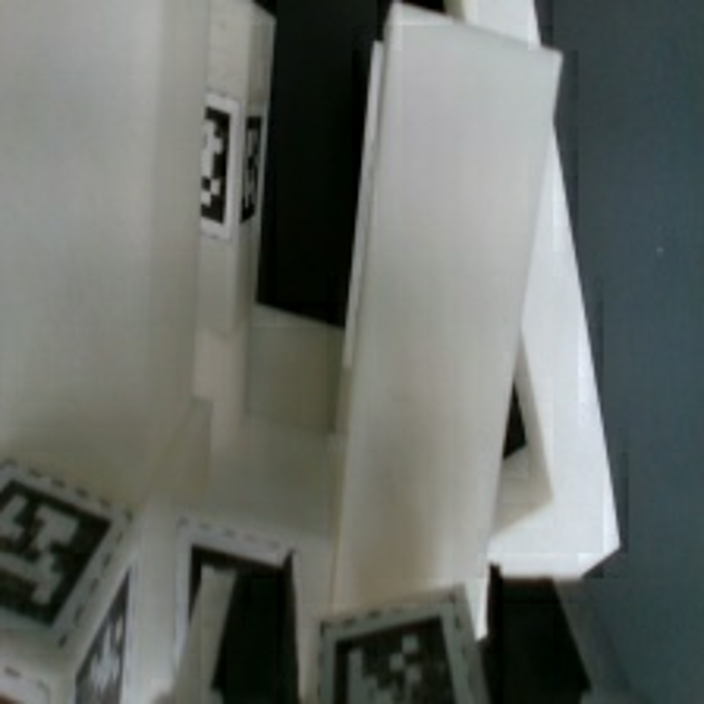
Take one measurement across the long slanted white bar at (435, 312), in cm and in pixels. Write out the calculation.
True size ~ 2.8 cm
Endpoints: (364, 305), (520, 322)
Size in the image = sqrt((520 - 364)**2 + (322 - 305)**2) = 157 px
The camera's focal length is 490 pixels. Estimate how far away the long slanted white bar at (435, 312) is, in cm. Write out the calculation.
Distance = focal length * true size / size in the image = 490 * 2.8 / 157 = 8.7 cm
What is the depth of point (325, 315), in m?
0.193
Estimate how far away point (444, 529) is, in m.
0.097
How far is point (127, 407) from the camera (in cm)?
9.4
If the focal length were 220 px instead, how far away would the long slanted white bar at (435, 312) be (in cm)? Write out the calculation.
Distance = focal length * true size / size in the image = 220 * 2.8 / 157 = 3.9 cm
